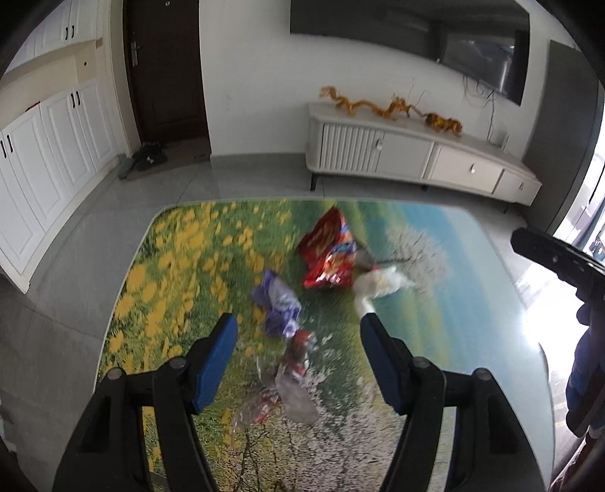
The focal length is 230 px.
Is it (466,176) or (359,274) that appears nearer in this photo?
(359,274)

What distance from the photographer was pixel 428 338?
0.690 feet

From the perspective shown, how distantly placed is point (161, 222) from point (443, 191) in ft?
5.242

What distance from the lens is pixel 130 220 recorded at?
3.426 ft

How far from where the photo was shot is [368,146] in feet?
3.227

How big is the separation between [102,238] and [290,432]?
1.385 metres

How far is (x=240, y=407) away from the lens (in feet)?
0.529

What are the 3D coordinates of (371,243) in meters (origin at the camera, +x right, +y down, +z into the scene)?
(0.095, -0.015, 0.298)

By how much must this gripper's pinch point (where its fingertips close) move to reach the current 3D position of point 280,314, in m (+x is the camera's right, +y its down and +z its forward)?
(-0.016, 0.017, 0.065)

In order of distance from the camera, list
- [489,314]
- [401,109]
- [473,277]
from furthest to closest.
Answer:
1. [401,109]
2. [473,277]
3. [489,314]

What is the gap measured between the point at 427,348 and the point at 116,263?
1.186m

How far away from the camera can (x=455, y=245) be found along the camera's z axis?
11.90 inches

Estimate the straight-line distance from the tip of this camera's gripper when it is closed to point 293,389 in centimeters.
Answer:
9.0

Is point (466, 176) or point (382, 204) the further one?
point (466, 176)

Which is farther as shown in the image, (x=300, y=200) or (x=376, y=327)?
(x=300, y=200)

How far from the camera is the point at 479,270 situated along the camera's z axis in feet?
0.887

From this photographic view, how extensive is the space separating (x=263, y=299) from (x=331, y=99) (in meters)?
1.189

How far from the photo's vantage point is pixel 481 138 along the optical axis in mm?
1108

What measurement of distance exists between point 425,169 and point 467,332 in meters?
1.125

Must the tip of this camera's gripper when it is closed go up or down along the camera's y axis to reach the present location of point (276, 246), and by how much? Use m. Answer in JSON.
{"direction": "up", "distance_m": 0.046}

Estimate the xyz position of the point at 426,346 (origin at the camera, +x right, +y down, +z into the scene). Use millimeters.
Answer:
(133, 96, 204)

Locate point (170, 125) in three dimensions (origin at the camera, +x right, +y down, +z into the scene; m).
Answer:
(-1.174, -1.177, 1.634)

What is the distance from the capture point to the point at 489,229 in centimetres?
109.3

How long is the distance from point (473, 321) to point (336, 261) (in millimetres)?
193

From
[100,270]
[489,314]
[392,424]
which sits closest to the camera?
[392,424]

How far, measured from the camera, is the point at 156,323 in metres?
0.214

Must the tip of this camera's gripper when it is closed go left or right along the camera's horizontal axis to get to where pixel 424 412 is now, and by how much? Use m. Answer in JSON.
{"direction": "right", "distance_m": 0.035}
